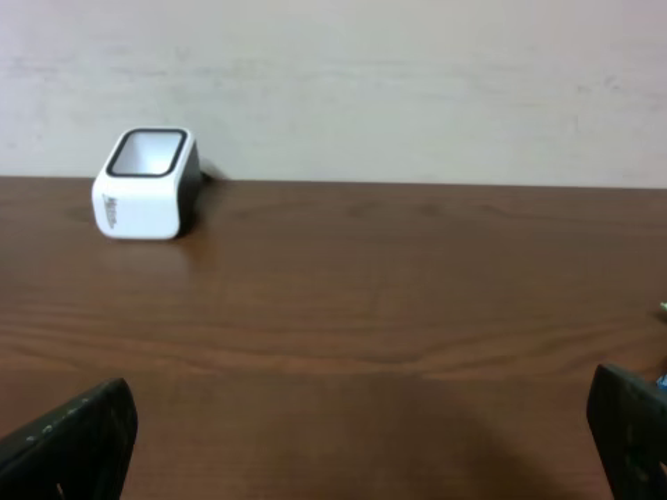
farther object (point (524,410) | point (414,193)):
point (414,193)
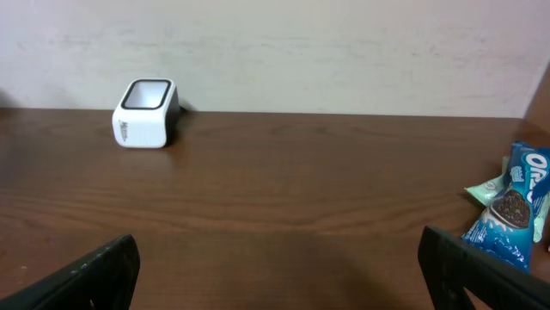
farther object (point (208,255) | point (482,177)):
point (482,177)
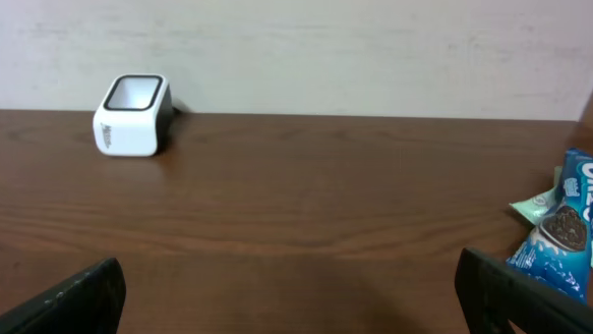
farther object (point (295,12) | point (518,243)):
point (295,12)
